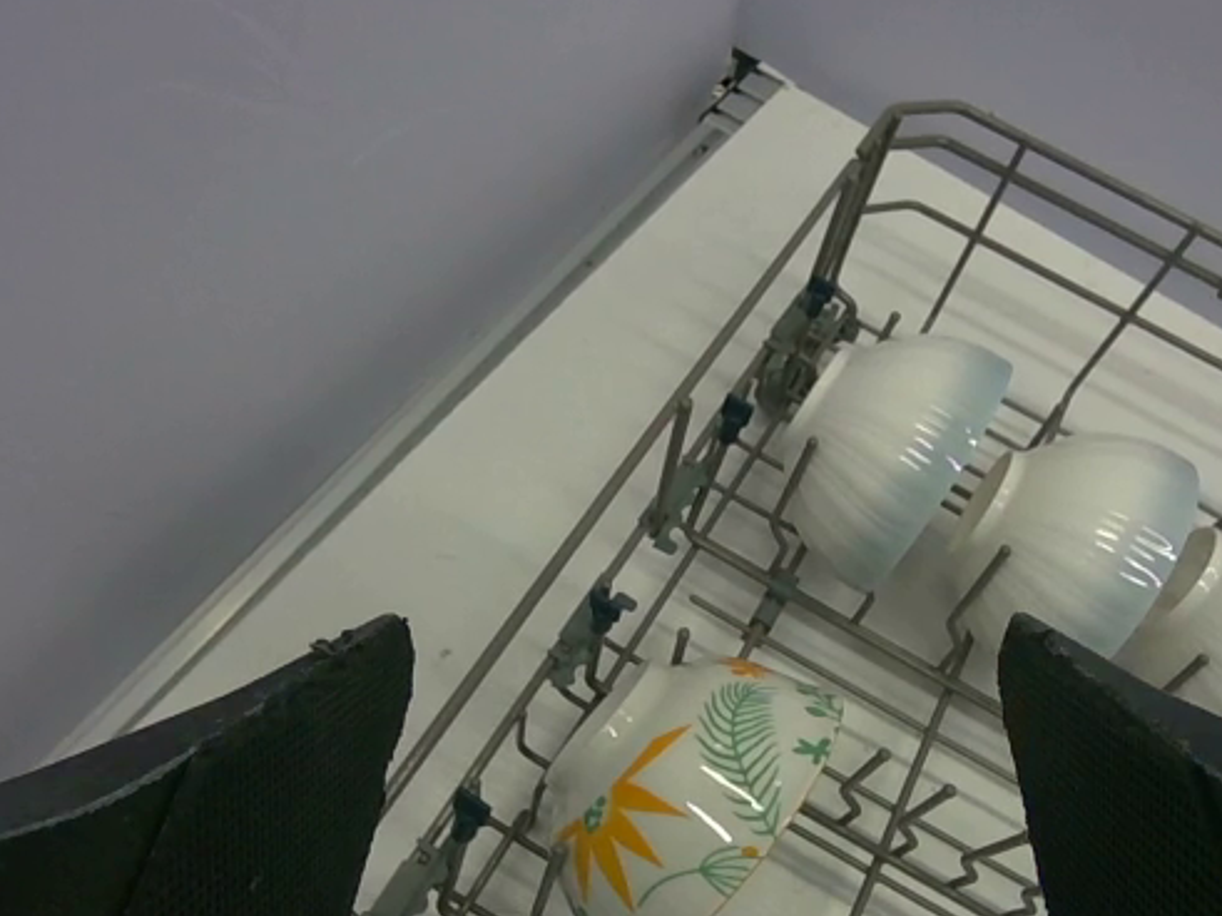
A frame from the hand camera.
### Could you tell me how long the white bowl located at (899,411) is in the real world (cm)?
approximately 9.9 centimetres

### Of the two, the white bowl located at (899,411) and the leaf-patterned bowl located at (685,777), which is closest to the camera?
the leaf-patterned bowl

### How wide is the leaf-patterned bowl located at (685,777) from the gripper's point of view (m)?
approximately 0.092 metres

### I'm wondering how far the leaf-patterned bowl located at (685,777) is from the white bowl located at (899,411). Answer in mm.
approximately 167 millimetres

